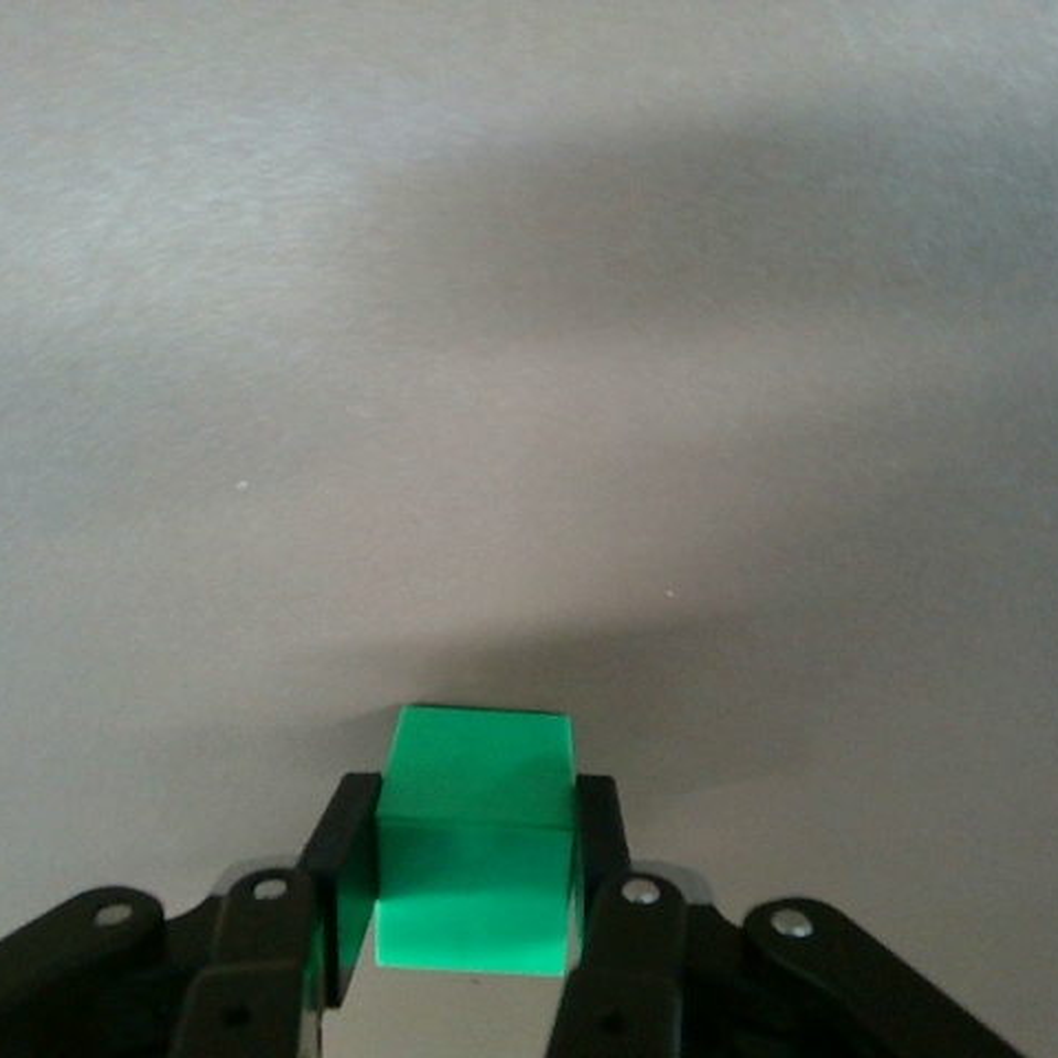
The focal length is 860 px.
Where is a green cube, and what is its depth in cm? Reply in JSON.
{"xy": [474, 849], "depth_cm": 14.9}
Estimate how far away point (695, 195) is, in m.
0.144
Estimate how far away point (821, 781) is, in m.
0.182
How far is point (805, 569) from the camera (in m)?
0.166
